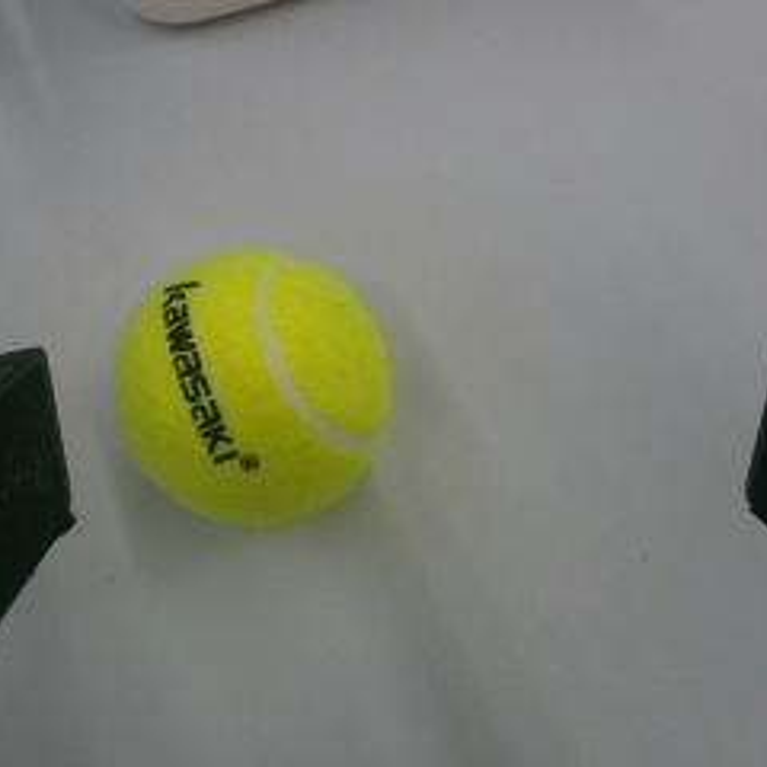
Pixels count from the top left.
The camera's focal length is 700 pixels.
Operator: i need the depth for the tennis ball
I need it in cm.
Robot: 14.3 centimetres
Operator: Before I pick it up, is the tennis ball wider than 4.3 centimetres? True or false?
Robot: true
